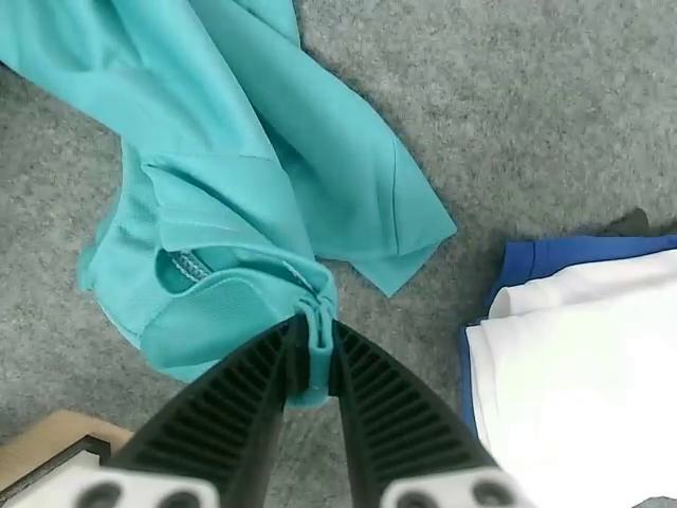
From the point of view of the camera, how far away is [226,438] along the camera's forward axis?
89mm

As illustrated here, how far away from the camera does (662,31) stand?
30.4 cm

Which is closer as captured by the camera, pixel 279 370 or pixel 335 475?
pixel 279 370

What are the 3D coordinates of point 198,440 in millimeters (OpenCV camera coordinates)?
(-27, 34, 87)

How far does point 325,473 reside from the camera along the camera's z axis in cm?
29.0

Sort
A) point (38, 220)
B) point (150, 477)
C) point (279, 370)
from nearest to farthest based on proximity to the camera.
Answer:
1. point (150, 477)
2. point (279, 370)
3. point (38, 220)

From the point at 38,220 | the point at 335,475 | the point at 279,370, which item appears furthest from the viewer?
the point at 335,475

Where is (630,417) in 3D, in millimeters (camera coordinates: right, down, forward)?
(154, 89, 262)

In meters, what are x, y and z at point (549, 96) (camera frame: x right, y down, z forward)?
(0.122, -0.096, 0.292)

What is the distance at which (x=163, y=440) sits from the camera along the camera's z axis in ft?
0.279

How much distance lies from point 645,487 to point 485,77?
0.254m

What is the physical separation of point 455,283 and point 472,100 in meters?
0.110

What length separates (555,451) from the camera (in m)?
0.260

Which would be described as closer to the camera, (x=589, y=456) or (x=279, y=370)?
(x=279, y=370)

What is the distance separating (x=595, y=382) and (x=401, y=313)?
0.109m

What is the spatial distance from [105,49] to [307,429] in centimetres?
22.1

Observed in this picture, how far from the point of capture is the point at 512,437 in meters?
0.257

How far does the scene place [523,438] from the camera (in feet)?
0.843

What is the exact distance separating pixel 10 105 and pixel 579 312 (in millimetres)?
301

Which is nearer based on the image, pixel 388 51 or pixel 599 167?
pixel 388 51

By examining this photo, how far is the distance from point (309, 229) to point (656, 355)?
198 mm

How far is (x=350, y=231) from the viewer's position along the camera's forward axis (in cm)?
26.2

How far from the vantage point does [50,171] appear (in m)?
0.241
